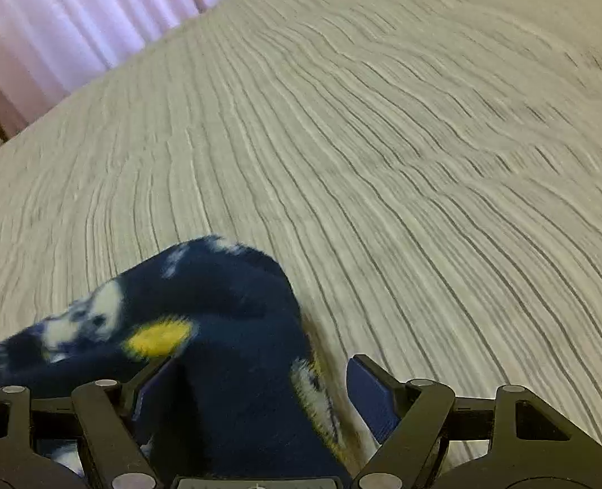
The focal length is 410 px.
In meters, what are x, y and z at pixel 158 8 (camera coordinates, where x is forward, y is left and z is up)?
(1.366, 0.510, 0.907)

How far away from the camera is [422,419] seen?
0.080m

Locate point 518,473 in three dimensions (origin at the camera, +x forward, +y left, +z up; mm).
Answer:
(59, -39, -39)

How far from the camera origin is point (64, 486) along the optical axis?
51 millimetres

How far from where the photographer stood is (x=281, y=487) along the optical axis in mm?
60

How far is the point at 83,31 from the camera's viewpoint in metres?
1.347

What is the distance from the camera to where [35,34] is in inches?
50.71

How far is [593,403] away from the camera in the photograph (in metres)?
0.147

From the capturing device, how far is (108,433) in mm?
68

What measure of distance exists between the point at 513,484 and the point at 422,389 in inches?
1.49

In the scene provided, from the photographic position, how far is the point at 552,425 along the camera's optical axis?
0.247 feet

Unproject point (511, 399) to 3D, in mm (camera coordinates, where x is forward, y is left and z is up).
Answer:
(84, -49, -34)

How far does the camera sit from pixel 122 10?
4.387ft
